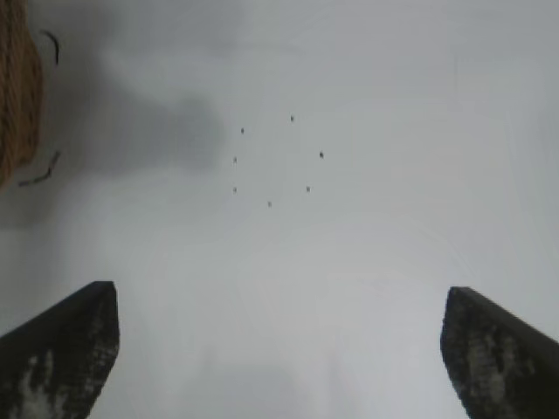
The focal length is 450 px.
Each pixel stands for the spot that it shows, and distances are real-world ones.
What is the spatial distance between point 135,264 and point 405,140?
0.867 feet

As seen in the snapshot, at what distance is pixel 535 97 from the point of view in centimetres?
40.3

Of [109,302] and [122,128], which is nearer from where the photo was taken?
[109,302]

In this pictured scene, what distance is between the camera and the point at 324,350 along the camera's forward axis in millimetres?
393

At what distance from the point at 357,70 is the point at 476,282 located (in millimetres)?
215

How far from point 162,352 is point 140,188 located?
0.146 meters

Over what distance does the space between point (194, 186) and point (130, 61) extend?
0.127 metres

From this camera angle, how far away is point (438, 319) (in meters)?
0.394

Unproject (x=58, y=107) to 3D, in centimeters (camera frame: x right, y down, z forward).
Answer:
(-20.1, -8.3, 40.5)

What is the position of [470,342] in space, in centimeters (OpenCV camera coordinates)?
(4.5, 3.4, 10.8)

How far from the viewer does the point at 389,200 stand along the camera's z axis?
0.399 metres

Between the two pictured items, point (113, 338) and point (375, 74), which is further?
point (375, 74)

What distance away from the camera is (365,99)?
1.324 ft

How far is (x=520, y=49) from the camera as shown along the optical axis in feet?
1.329

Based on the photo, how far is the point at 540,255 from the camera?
15.60 inches

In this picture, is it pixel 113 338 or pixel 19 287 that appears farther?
pixel 19 287

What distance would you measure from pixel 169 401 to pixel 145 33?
32.7cm

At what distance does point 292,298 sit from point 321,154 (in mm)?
131

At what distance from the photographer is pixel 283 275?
396 mm

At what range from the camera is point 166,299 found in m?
0.396

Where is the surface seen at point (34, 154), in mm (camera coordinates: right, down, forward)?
(-220, -40, 402)
